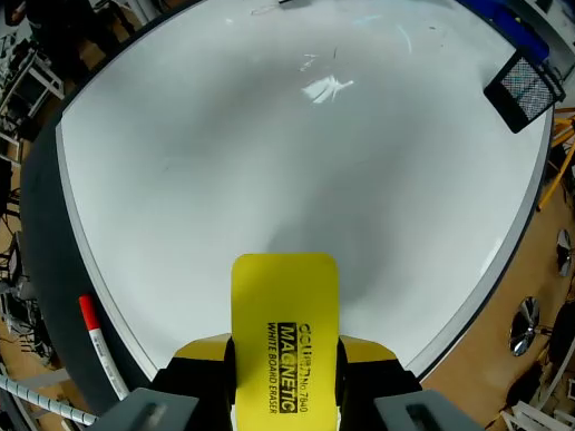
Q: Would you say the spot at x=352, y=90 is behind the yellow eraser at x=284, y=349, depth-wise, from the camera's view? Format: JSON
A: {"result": true}
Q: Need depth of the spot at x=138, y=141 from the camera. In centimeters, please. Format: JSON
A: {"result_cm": 20.1}
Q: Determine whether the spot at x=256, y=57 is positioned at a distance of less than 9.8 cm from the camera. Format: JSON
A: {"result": false}
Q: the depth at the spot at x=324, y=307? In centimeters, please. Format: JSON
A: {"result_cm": 9.2}
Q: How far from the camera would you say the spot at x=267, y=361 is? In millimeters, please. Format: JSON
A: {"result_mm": 83}
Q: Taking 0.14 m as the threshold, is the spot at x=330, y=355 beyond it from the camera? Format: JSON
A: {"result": false}
